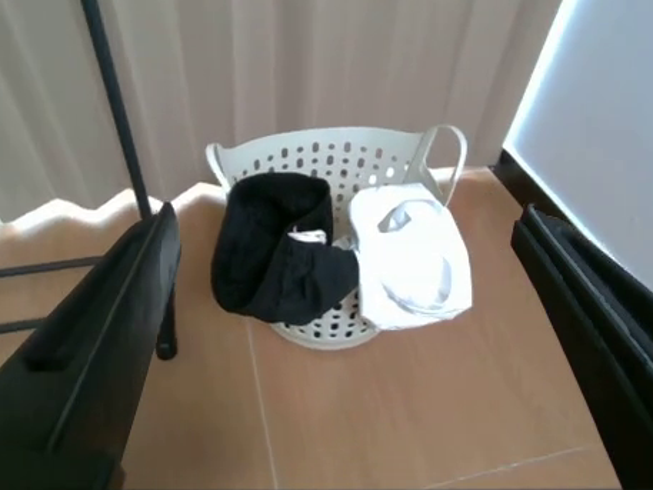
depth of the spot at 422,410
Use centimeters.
90 centimeters
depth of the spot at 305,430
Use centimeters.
85 centimeters
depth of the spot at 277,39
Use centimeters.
103 centimeters
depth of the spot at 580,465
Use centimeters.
85 centimeters
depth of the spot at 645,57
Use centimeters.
96 centimeters
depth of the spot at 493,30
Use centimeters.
113 centimeters
